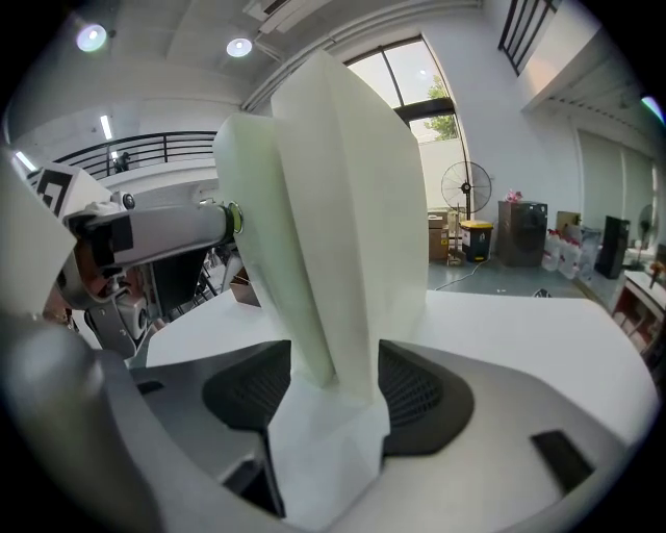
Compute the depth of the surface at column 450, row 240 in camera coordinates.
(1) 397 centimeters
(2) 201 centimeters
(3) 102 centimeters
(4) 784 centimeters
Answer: 2
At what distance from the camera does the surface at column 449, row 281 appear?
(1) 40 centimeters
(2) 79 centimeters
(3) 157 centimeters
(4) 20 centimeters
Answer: 3
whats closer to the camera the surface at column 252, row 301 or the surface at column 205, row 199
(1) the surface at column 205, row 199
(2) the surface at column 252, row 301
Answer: 2
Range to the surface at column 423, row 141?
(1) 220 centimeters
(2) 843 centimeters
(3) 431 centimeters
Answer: 1
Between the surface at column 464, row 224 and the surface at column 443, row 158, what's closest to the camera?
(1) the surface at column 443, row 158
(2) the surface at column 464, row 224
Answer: 2
